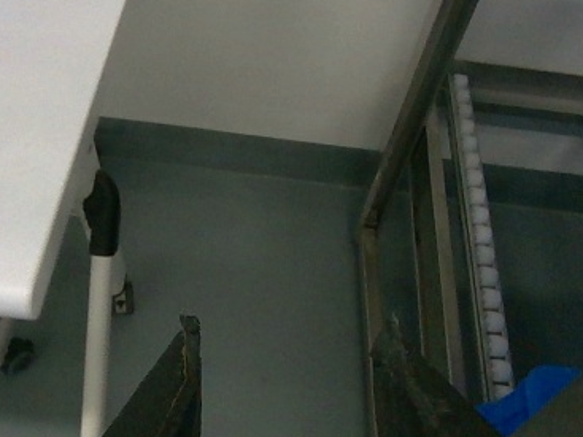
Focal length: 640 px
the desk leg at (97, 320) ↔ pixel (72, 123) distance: 16.3 inches.
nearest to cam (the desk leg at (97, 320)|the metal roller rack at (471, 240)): The desk leg.
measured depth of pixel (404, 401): 3.4 inches.
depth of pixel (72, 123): 16.5 inches.
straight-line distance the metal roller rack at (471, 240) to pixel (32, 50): 28.9 inches.
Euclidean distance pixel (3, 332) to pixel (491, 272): 29.9 inches.
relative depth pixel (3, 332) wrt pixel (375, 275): -8.5 inches.
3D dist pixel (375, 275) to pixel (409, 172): 7.9 inches.
